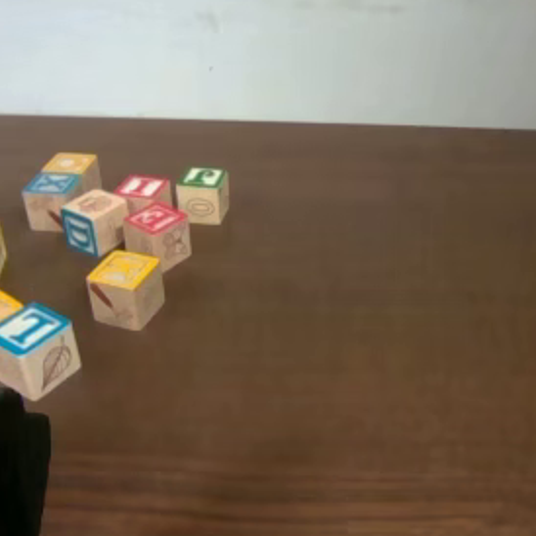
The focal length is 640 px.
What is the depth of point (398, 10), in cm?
57.7
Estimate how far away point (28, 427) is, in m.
0.088
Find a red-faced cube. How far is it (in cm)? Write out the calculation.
Position in the image: (159, 235)
Edge pixels: (128, 217), (190, 251)
Span in pixels = √((190 - 128)² + (251 - 217)²) = 71 px
Physical span ≈ 4.4 cm
Distance from the camera = focal length · physical span / span in pixels = 640 · 4.4 / 71 = 39.7 cm
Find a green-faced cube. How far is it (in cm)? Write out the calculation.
Position in the image: (202, 188)
Edge pixels: (202, 169), (202, 223)
Span in pixels = 223 - 169 = 54 px
Physical span ≈ 3.9 cm
Distance from the camera = focal length · physical span / span in pixels = 640 · 3.9 / 54 = 46.2 cm
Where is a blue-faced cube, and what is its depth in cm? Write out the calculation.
Position in the image: (32, 347)
Edge pixels: (11, 317), (56, 384)
Span in pixels = √((56 - 11)² + (384 - 317)²) = 81 px
Physical span ≈ 4.0 cm
Distance from the camera = focal length · physical span / span in pixels = 640 · 4.0 / 81 = 31.6 cm
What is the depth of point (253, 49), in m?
0.590
